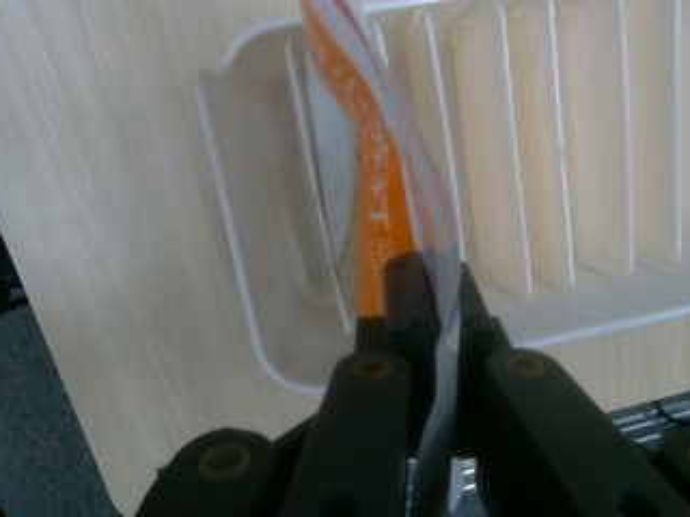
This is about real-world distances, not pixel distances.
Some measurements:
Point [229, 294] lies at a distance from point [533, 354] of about 21 cm.
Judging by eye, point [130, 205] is 25 cm from the camera.
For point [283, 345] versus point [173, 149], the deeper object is point [173, 149].
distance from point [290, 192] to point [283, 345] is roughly 8 cm
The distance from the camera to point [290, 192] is 25 cm.
